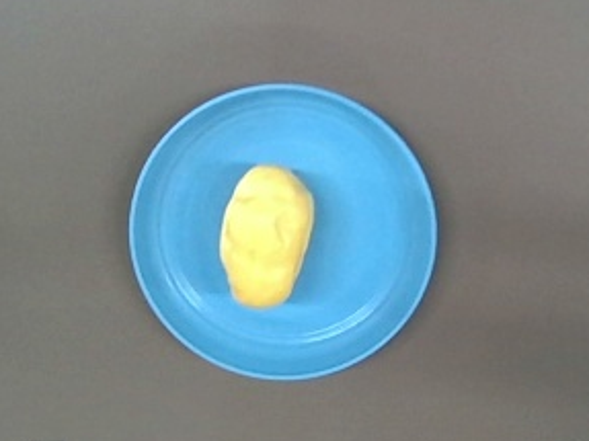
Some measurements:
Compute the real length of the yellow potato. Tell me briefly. I'd guess 8.5 centimeters.
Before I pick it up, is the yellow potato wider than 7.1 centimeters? no
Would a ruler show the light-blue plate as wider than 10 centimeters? yes
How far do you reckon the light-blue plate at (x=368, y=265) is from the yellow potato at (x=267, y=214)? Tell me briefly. Around 9.3 centimeters.
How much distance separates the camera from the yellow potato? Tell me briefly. Looks like 47.4 centimeters.
